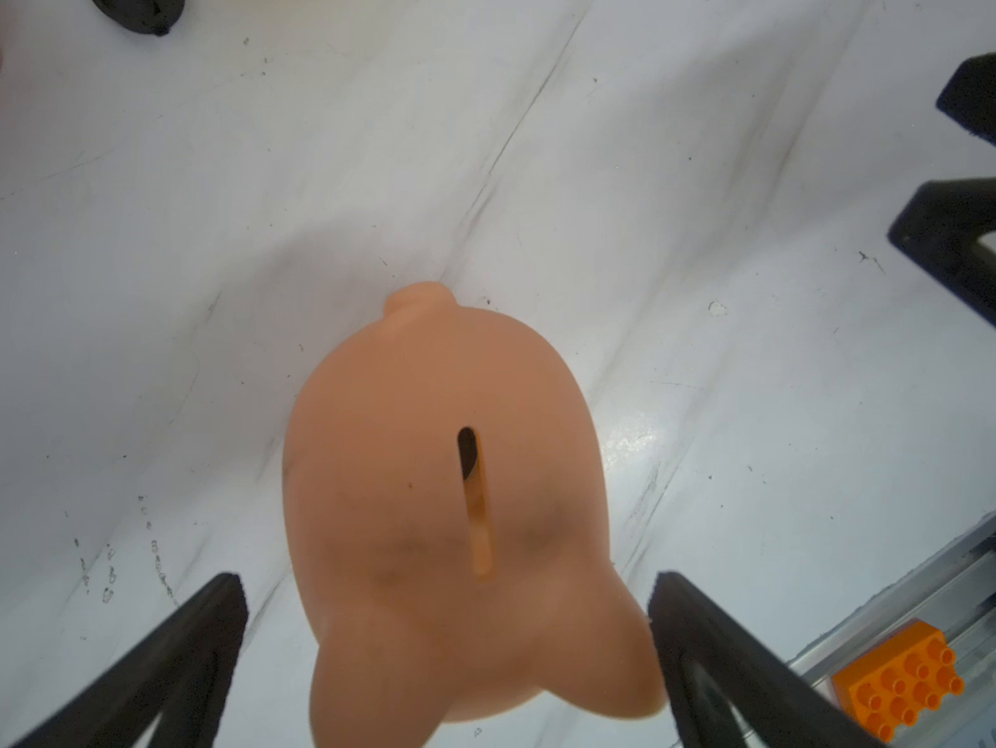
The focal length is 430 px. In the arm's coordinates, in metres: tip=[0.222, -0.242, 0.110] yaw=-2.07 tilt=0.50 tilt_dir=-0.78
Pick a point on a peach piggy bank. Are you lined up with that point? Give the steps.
Peach piggy bank: at (470, 603)
Spot straight below the gripper: (450, 599)
Offset right in the picture: about 0.004 m
Offset up in the picture: about 0.001 m
Picture right, in the arm's axes = (cos(yaw), sin(yaw)) = (cos(-2.07), sin(-2.07)) = (-0.479, -0.878)
Picture up, in the arm's axes = (-sin(yaw), cos(yaw)) = (0.878, -0.479)
Move = offset right * picture right + offset up * picture up = 0.004 * (-0.479, -0.878) + 0.001 * (0.878, -0.479) = (-0.001, -0.004) m
New position = tip + move = (0.222, -0.242) + (-0.001, -0.004) = (0.221, -0.246) m
Length of the move = sqrt((-0.001)^2 + (-0.004)^2) = 0.004 m
Lined up (within 0.02 m)? 0.004 < 0.02, so yes
